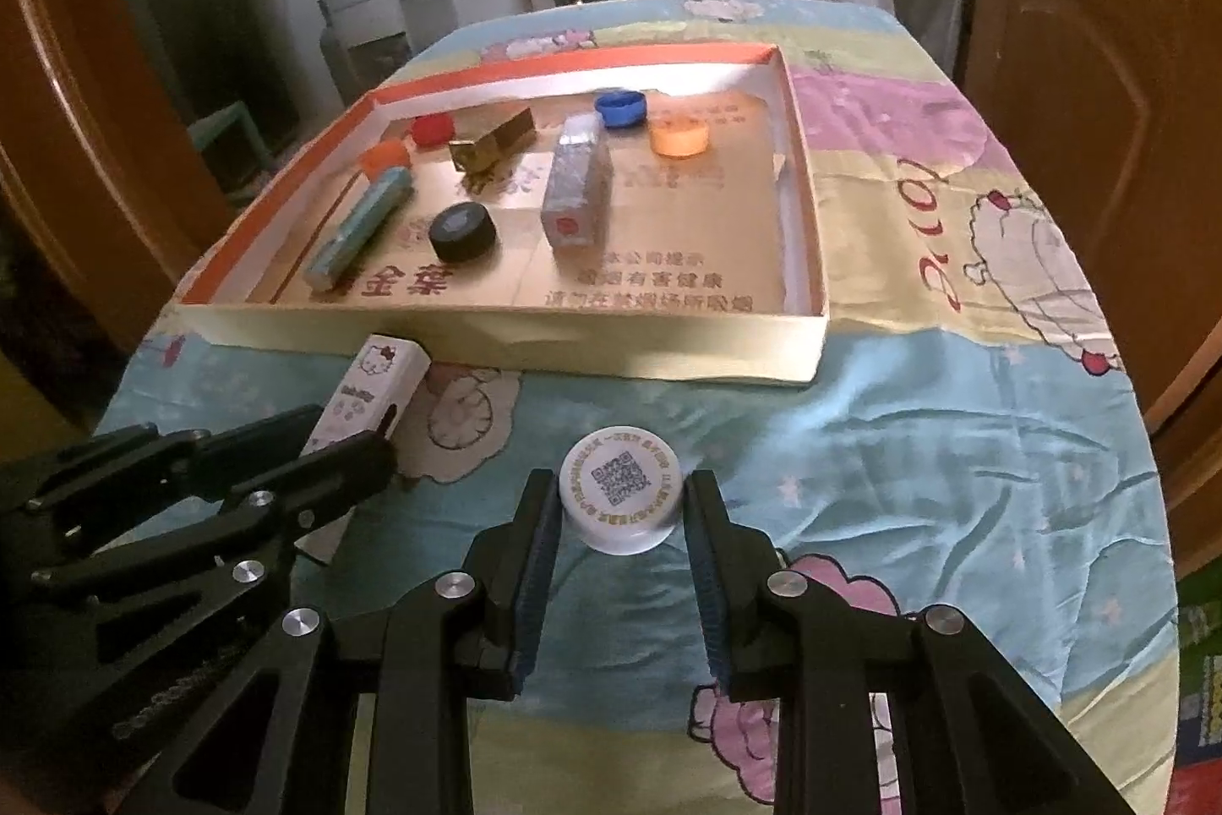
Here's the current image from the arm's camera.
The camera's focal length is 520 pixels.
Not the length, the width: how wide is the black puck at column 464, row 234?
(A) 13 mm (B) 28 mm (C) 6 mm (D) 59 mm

(B)

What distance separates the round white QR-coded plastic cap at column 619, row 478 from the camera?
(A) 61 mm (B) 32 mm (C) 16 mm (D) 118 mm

(D)

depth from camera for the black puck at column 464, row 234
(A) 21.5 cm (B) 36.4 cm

(A)

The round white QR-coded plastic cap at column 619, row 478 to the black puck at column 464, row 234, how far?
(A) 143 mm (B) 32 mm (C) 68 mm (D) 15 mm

(A)

